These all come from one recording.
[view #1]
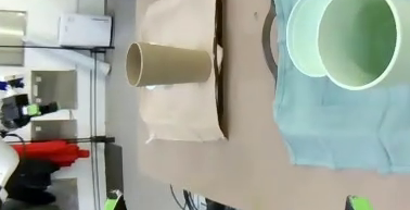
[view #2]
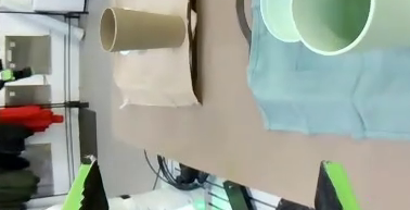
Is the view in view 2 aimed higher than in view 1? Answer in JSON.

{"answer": "no"}

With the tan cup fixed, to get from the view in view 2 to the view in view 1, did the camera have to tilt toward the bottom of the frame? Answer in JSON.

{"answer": "no"}

